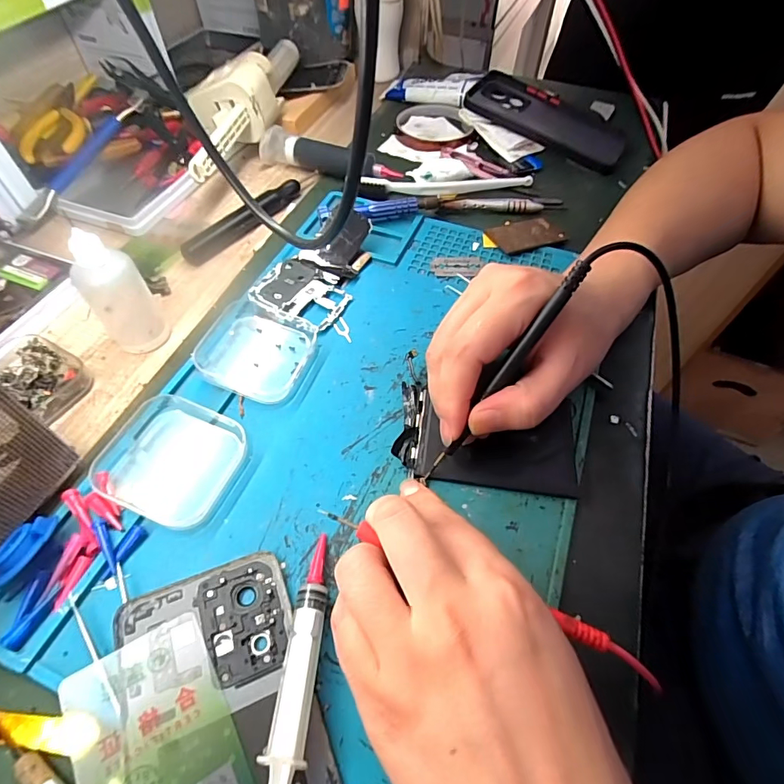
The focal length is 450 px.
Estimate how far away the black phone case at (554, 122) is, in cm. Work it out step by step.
Edge pixels: (475, 83), (623, 154)
True size ≈ 17.0 cm
Size in the image = √((623 − 475)² + (154 − 83)²) = 164 px
Distance = focal length × true size ÷ size in the image = 450 × 17.0 ÷ 164 = 46.6 cm
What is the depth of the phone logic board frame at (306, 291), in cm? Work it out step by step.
Edge pixels: (267, 273), (346, 308)
True size ≈ 6.2 cm
Size in the image = √((346 − 267)² + (308 − 273)²) = 86 px
Distance = focal length × true size ÷ size in the image = 450 × 6.2 ÷ 86 = 32.4 cm
